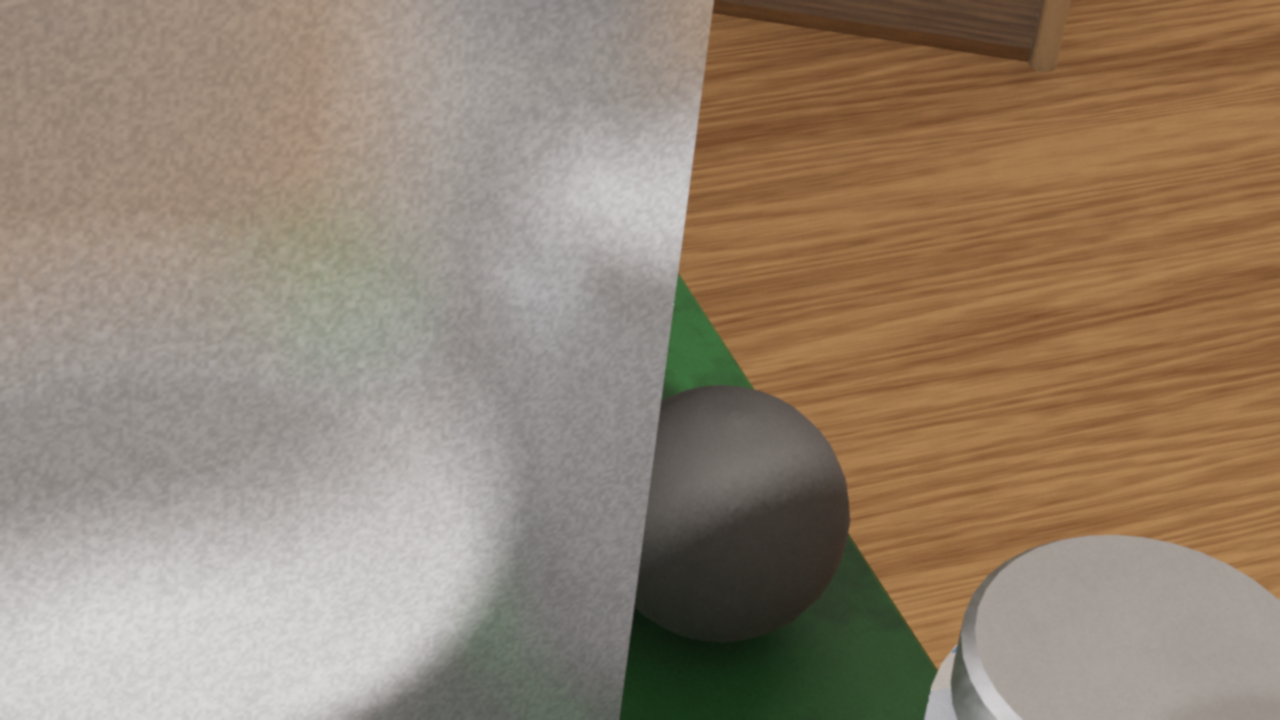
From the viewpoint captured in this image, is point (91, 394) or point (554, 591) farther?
point (554, 591)

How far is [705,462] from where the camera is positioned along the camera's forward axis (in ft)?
2.024

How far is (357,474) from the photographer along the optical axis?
1.576 feet

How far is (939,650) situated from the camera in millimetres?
1692

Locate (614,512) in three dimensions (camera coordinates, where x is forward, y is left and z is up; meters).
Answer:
(0.519, 0.004, -0.026)

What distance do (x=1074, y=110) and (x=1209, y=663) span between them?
5.494ft

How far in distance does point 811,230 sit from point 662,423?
1376 mm

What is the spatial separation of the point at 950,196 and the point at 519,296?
1.586m

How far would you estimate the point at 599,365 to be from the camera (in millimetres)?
495

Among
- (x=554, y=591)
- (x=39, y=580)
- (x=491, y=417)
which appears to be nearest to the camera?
(x=39, y=580)

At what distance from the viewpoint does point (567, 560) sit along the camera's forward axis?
1.708 ft

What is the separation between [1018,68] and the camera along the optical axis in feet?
7.138

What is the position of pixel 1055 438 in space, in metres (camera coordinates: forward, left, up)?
(1.850, -0.256, -0.048)

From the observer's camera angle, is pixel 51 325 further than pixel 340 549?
No

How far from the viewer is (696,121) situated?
18.59 inches

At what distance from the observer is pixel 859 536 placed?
176.1 centimetres

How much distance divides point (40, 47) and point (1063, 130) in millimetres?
1764

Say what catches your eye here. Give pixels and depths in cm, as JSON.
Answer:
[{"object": "ball", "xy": [738, 515], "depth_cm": 61.4}]
